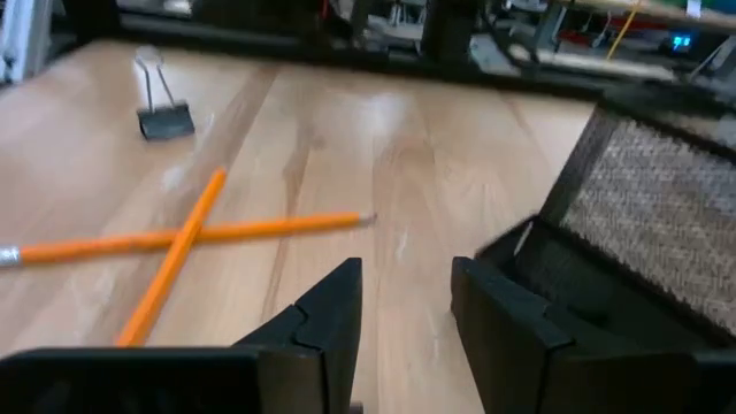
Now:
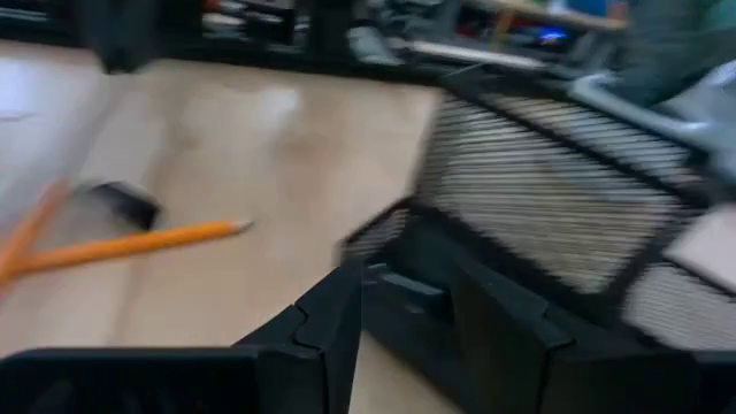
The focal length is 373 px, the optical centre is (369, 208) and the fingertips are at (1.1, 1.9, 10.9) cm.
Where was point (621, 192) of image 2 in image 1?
out of view
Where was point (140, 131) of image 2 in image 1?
[278, 131]
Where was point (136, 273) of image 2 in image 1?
[280, 252]
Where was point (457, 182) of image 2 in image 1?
[597, 199]
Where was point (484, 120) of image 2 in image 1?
[643, 137]
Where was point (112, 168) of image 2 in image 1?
[257, 161]
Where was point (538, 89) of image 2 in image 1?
[714, 103]
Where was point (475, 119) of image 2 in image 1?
[633, 133]
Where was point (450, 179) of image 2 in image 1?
[590, 196]
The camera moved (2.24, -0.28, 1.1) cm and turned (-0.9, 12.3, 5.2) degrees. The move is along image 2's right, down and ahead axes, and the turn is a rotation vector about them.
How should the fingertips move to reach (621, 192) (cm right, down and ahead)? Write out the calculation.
In image 1: out of view, so can't triangulate
Depth by eye ≈ 13.9 cm
Right of the camera = (x − centre x) × depth ÷ focal length = (621 − 369) × 13.9 ÷ 373 = 9.4 cm
Down from the camera = (y − centre y) × depth ÷ focal length = (192 − 208) × 13.9 ÷ 373 = -0.6 cm
From the fingertips = (right, down, depth) − fingertips = (9.4, -0.6, 13.9) − (1.1, 1.9, 10.9) = (8.3, -2.5, 3.0) cm
Between the fingers? no
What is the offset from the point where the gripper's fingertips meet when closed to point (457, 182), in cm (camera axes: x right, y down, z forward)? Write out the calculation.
In image 1: (597, 199)
Lens distortion: small
Corrected for the turn = (597, 199) rotated by (0.9, -12.3, -5.2) degrees = (497, 179)
Shift in x = 497 − 457 = 40 px
Pixels from centre = 497 − 369 = 128 px
Depth = (focal length × move right − pixels from centre × move ahead) ÷ shift = (373 × 2.24 − 128 × 1.1) ÷ 40 = (835.52 − 140.8) ÷ 40 = 694.72 ÷ 40 = 17.4 cm
Right of the camera = (x − centre x) × depth ÷ focal length = (457 − 369) × 17.4 ÷ 373 = 4.1 cm
Down from the camera = (y − centre y) × depth ÷ focal length = (182 − 208) × 17.4 ÷ 373 = -1.2 cm
From the fingertips = (right, down, depth) − fingertips = (4.1, -1.2, 17.4) − (1.1, 1.9, 10.9) = (3.0, -3.1, 6.5) cm
Between the fingers? no
